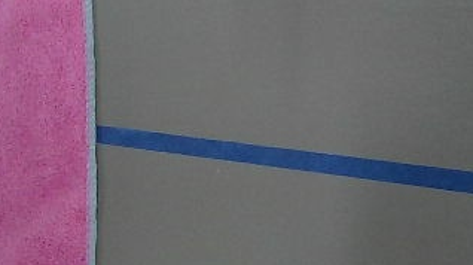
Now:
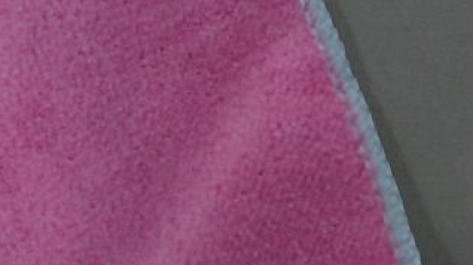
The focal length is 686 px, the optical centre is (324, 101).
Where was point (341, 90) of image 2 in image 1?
[88, 223]
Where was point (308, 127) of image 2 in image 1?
[68, 233]
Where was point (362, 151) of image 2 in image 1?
[85, 252]
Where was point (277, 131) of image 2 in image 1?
[56, 229]
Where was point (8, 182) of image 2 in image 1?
out of view
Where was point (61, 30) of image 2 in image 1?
out of view
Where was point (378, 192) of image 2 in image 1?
out of view
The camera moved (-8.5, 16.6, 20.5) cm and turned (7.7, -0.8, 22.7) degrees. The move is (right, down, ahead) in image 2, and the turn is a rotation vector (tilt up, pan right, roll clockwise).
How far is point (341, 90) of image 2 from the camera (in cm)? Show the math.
In image 1: (88, 223)
Lens distortion: small
Corrected for the turn = (88, 223) rotated by (-7.7, 0.8, -22.7) degrees = (175, 402)
Shift in y = 402 - 90 = 312 px
Pixels from centre = 402 - 101 = 301 px
Depth = (focal length * move down - pixels from centre * move ahead) / shift = (686 * 16.6 - 301 * 20.5) / 312 = (11387.6 - 6170.5) / 312 = 5217.1 / 312 = 16.7 cm
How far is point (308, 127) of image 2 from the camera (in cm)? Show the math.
In image 1: (68, 233)
Lens distortion: small
Corrected for the turn = (68, 233) rotated by (-7.7, 0.8, -22.7) degrees = (159, 421)
Shift in y = 421 - 127 = 294 px
Pixels from centre = 421 - 101 = 320 px
Depth = (focal length * move down - pixels from centre * move ahead) / shift = (686 * 16.6 - 320 * 20.5) / 294 = (11387.6 - 6560) / 294 = 4827.6 / 294 = 16.4 cm
